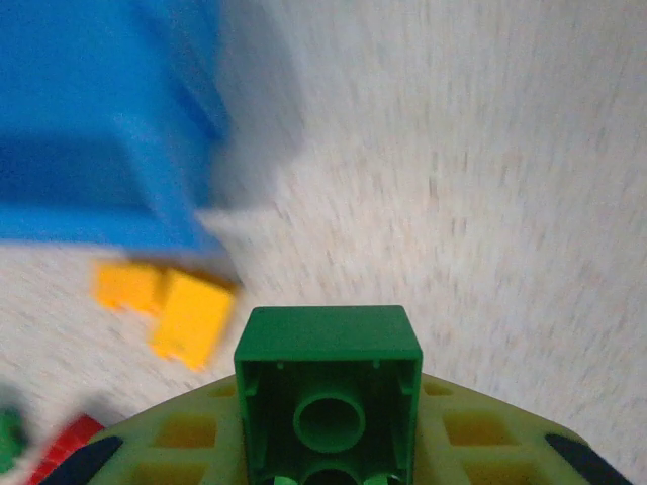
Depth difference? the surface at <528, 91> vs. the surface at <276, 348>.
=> About 15.8 cm.
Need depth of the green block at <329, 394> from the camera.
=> About 7.1 cm.
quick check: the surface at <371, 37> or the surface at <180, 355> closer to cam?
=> The surface at <180, 355>.
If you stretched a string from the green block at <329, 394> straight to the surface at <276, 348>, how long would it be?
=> About 1.3 cm.
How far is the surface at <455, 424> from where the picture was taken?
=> About 6.9 cm.
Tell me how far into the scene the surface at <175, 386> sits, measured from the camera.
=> About 22.0 cm.
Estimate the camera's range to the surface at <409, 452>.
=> About 6.3 cm.
